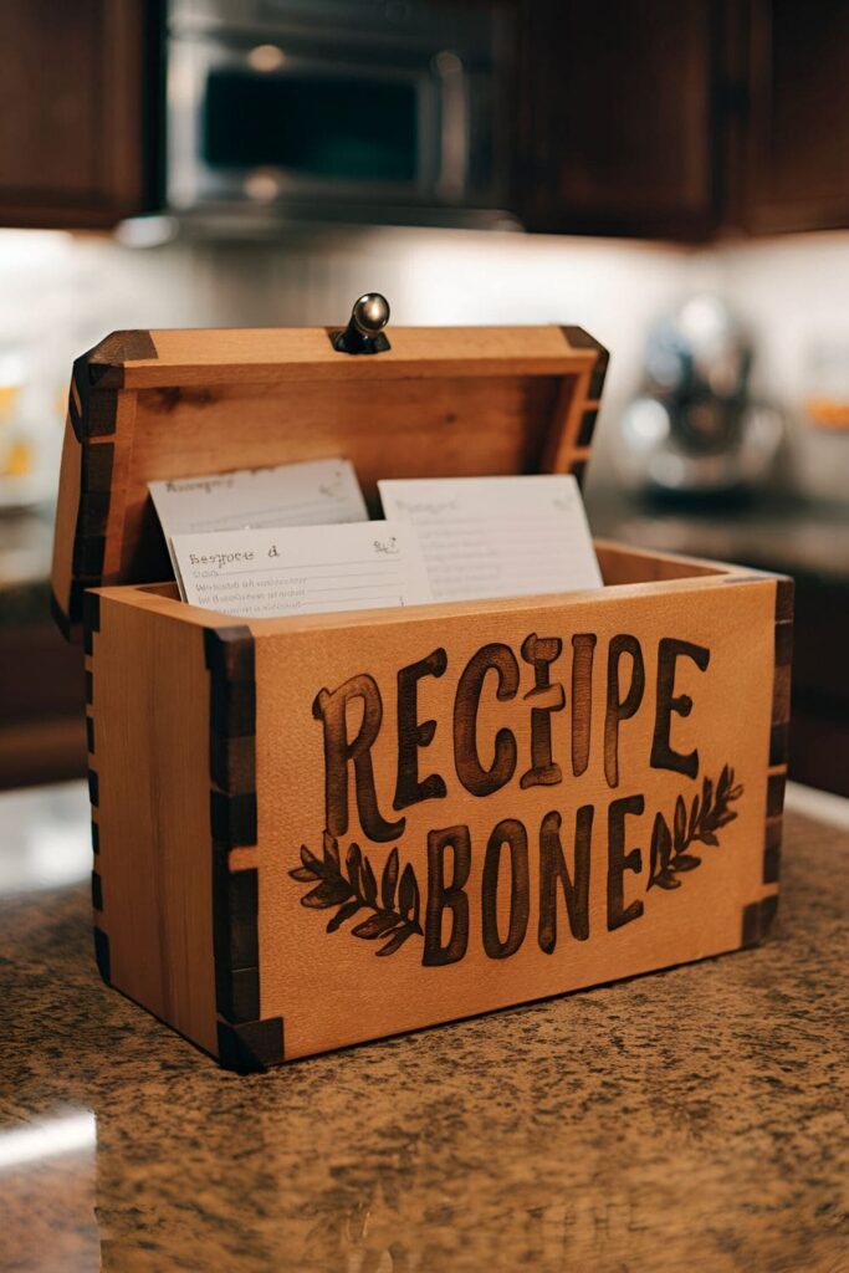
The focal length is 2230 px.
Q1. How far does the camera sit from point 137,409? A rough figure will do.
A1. 0.80 m, roughly.

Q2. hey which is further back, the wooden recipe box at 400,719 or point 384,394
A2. Looks like point 384,394.

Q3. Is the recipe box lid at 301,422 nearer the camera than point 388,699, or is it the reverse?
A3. Closer: point 388,699

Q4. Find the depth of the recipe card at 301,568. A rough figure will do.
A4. Looks like 0.82 m.

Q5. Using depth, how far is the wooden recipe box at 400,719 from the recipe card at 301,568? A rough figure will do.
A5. Close to 0.09 m.

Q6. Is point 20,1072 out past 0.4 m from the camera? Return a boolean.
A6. True

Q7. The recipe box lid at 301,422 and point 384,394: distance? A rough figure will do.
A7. It comes to 0.04 m.

